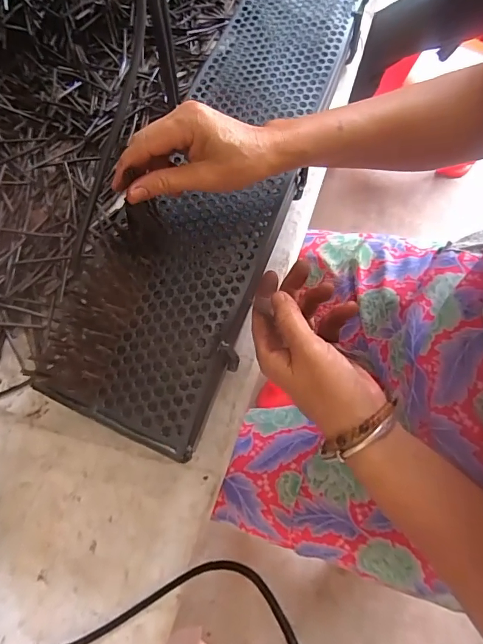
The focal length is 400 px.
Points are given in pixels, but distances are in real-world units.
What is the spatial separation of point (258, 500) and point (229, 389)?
0.126 metres

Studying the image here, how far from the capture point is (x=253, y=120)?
393 millimetres

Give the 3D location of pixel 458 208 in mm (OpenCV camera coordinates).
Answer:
(591, -329, 1106)

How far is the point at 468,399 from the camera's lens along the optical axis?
13.89 inches

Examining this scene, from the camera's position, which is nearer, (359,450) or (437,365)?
(359,450)

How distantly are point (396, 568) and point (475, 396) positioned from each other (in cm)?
19.1

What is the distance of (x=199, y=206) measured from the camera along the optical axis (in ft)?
1.198

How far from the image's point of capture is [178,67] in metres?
0.495

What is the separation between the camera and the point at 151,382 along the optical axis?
337 mm

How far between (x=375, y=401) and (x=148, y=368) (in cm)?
17.1

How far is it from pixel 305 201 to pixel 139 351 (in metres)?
0.266

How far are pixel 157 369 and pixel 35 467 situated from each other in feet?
0.531

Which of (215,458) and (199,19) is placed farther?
(199,19)

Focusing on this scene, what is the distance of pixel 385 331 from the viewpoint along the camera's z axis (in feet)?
1.567

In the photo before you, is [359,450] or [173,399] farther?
[173,399]

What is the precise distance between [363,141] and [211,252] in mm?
160

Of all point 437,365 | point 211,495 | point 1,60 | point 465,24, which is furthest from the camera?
point 465,24

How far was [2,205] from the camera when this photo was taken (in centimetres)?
42.9

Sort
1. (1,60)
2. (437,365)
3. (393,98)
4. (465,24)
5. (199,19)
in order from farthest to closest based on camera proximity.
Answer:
(465,24) → (199,19) → (1,60) → (437,365) → (393,98)

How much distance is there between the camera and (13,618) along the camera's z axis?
0.375 metres

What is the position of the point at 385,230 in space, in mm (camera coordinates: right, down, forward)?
(416, -287, 1174)

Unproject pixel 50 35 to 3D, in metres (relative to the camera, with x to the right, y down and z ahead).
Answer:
(-0.262, -0.392, 0.462)

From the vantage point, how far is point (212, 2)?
0.523 metres
